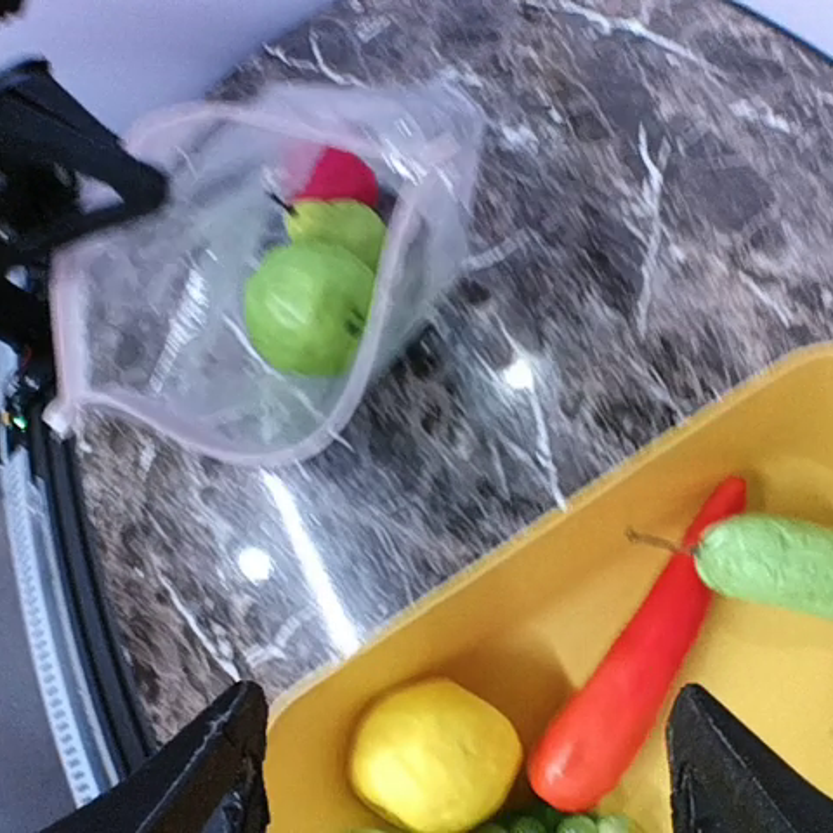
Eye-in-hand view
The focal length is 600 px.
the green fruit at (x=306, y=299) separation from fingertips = 23.6 cm
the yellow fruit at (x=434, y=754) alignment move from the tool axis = left: 1.4 cm and down: 13.2 cm
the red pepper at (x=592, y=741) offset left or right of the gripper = right: 5.4 cm
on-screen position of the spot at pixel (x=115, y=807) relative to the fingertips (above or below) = below
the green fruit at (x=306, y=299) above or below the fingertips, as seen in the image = above
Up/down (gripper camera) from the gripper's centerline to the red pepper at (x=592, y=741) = down
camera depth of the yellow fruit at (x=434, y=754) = 21.9 cm
